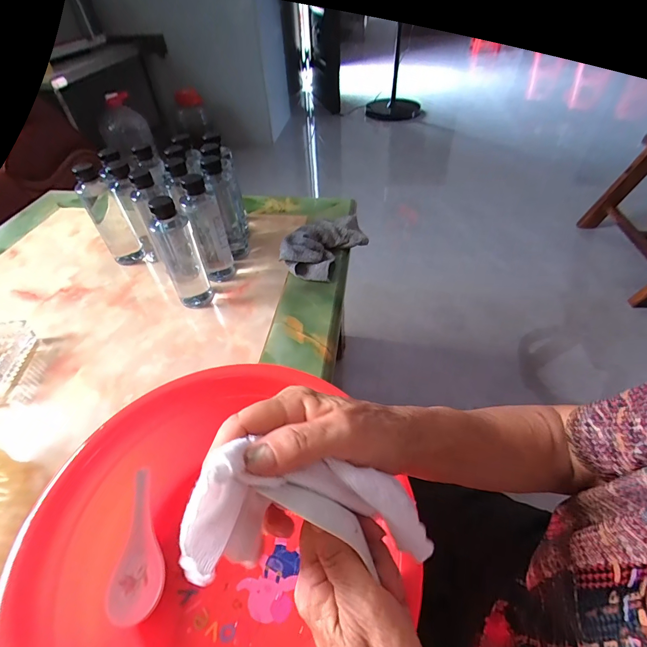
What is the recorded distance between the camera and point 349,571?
0.610 ft

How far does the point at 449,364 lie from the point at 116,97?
180.9 centimetres

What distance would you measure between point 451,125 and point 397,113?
1.220ft

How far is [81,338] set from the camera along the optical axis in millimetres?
548

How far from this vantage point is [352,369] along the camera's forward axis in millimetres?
1097

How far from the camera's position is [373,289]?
4.238 feet

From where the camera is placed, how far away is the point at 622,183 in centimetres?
143.9

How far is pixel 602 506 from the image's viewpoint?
10.42 inches

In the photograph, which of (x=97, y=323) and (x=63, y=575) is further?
(x=97, y=323)

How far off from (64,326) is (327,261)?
443 mm

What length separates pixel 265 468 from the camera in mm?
176

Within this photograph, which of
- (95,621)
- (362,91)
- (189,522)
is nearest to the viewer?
(189,522)

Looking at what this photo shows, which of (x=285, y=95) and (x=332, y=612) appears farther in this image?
(x=285, y=95)

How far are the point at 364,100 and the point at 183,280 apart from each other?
7.650 feet

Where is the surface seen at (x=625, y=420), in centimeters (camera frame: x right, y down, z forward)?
(21.0, 6.8, 24.9)

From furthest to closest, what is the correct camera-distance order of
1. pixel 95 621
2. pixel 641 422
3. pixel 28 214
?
pixel 28 214 > pixel 95 621 > pixel 641 422

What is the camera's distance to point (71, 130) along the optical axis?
1573 mm

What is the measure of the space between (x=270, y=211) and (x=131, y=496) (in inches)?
23.88

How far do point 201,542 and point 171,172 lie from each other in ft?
1.856

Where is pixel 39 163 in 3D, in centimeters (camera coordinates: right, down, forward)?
(-130.6, -73.5, 165.1)

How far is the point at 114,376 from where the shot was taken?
1.642ft

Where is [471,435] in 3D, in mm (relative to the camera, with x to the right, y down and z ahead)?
(108, 82, 261)

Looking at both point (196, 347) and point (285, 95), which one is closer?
point (196, 347)
